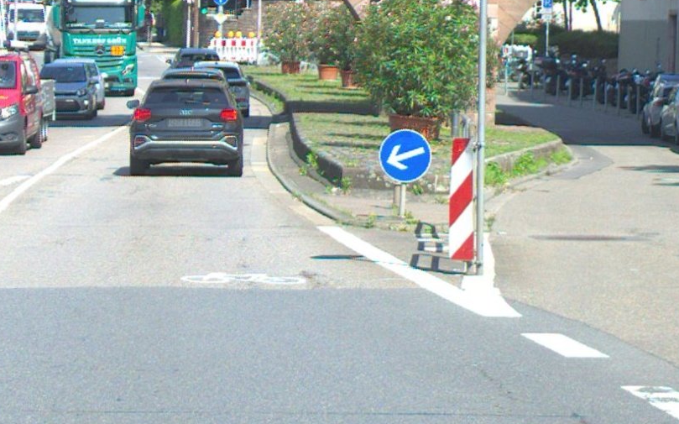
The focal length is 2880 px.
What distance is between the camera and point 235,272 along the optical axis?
23603mm

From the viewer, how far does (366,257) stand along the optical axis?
85.0 ft

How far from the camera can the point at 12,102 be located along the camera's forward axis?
2089 inches

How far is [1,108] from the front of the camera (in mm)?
53026

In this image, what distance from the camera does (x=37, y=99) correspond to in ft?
174

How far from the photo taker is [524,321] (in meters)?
19.0
